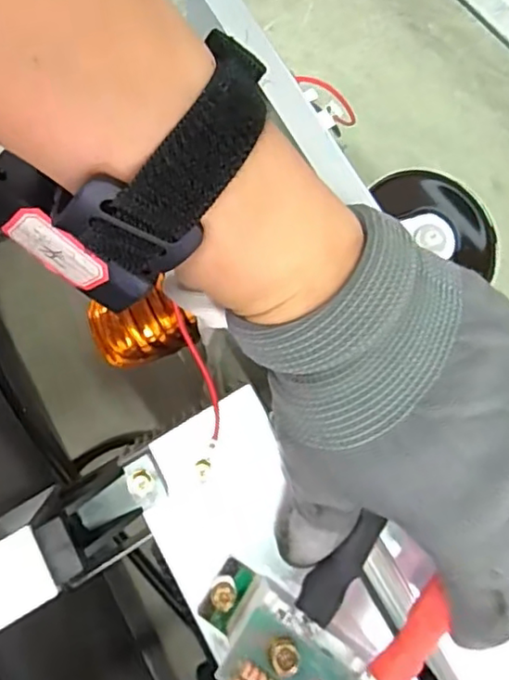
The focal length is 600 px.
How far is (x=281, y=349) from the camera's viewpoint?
0.189m

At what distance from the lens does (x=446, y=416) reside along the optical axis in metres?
0.195

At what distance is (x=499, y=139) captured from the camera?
47.2 centimetres

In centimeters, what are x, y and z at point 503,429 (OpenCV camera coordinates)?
(7.4, 2.4, 20.0)

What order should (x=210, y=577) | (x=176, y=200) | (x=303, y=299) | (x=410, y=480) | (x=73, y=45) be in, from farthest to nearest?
1. (x=210, y=577)
2. (x=410, y=480)
3. (x=303, y=299)
4. (x=176, y=200)
5. (x=73, y=45)

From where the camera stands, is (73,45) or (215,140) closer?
(73,45)

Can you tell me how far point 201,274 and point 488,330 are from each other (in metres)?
0.098

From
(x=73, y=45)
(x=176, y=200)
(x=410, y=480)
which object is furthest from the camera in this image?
(x=410, y=480)

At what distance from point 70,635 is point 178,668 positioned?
7.6 centimetres

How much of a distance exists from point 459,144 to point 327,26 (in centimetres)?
14.4

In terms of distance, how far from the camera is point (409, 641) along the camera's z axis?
0.255m

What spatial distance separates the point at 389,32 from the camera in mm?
463

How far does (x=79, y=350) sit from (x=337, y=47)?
318 millimetres

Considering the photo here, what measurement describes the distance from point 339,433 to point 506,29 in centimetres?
43.7

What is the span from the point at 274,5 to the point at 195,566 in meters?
0.410

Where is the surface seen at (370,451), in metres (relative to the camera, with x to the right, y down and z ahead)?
(0.034, 0.031, 0.197)

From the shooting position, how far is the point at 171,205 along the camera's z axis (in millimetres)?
149

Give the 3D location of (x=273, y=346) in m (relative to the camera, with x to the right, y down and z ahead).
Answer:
(0.005, 0.000, 0.190)

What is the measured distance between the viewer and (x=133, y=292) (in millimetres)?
211

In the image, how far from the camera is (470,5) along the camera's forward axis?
1.533 ft

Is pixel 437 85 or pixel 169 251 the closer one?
pixel 169 251

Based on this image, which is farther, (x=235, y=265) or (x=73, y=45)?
(x=235, y=265)

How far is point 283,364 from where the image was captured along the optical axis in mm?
193
